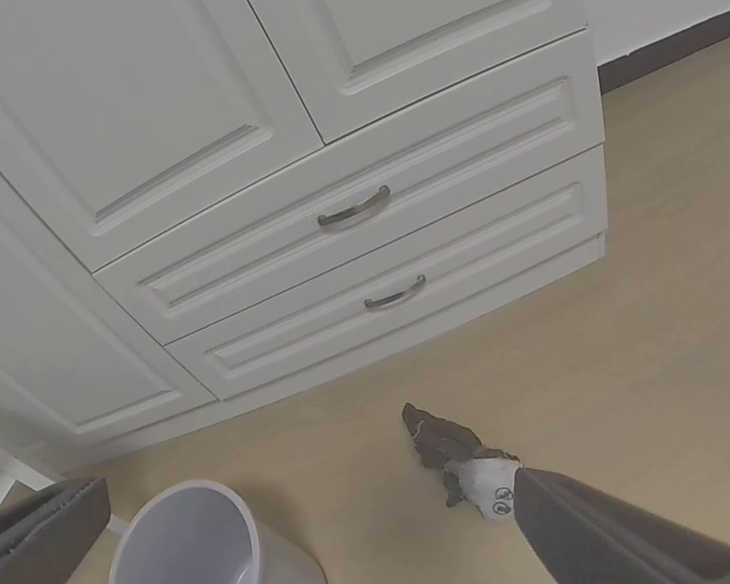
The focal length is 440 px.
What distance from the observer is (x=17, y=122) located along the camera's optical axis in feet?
1.38

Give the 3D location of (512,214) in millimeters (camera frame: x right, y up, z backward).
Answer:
(237, 119, -687)

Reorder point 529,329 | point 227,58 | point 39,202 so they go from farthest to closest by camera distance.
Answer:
point 529,329 > point 39,202 > point 227,58

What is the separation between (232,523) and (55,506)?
23.62 inches

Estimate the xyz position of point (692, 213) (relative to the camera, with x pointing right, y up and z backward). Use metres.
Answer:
(0.673, 0.148, -0.793)

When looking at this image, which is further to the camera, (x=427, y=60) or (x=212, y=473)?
(x=212, y=473)

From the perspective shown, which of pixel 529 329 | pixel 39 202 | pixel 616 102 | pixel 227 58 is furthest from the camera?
pixel 616 102

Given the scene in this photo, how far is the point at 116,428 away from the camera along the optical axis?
33.00 inches

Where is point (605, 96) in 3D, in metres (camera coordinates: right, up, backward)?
(0.727, 0.560, -1.170)

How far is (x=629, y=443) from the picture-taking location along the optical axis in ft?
1.92

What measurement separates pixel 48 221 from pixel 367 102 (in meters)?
0.47

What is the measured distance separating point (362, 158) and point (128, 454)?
2.798 feet

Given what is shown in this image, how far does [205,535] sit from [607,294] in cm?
77.6

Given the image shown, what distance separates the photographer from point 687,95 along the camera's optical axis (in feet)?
3.40

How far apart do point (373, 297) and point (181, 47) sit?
0.47 meters

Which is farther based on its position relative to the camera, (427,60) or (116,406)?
(116,406)

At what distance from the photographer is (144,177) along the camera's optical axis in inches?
20.24

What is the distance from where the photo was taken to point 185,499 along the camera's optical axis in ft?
1.74

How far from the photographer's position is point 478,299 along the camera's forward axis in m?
0.80

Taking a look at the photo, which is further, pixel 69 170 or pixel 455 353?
pixel 455 353

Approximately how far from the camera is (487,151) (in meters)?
0.60

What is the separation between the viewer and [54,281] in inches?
22.71

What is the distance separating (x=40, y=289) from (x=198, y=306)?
0.26 meters
